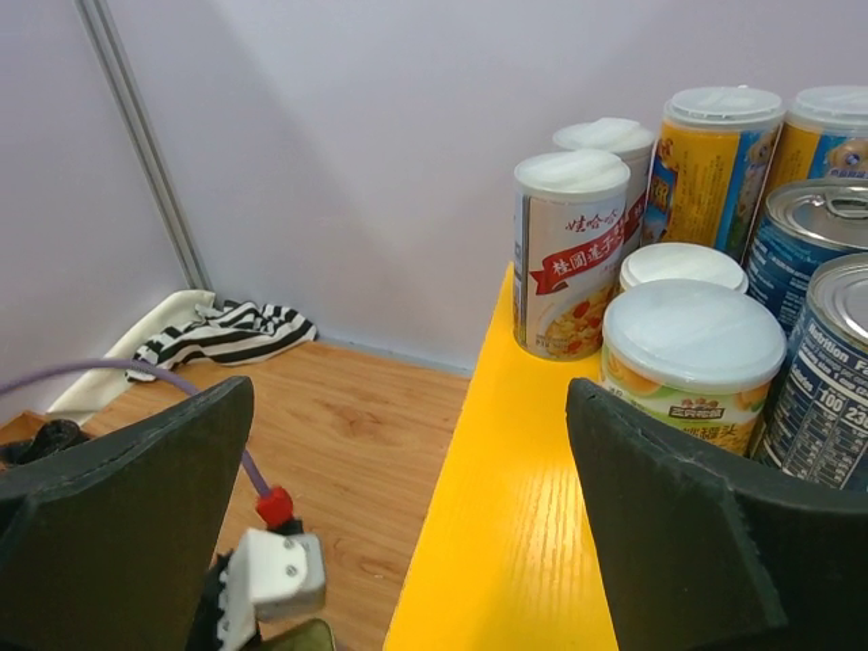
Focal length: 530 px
How far must the arm move sideways so the gripper is aligned with the lid at <695, 335>? A rough figure will do.
right by 12 cm
Does the TCP fall short of the blue silver-topped can at <815, 220> after 7 cm along its heading?
yes
gripper to the blue silver-topped can at <815, 220>: go left or go right?
right
By how much should the gripper move forward to bring its tips level with the lid at <695, 335>? A rough figure will do.
6 cm
